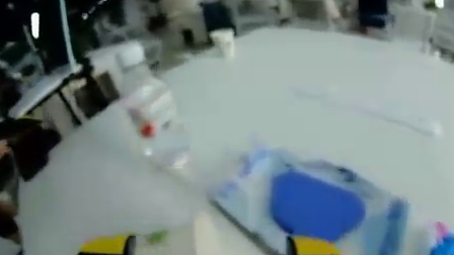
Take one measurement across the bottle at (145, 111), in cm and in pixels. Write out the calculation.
Physical span ≈ 5.5 cm
Opposite edges: (131, 118), (173, 101)
Span in the image = √((173 - 131)² + (118 - 101)²) = 45 px
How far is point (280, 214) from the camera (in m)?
0.196
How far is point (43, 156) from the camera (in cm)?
43.2
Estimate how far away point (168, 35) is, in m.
4.583
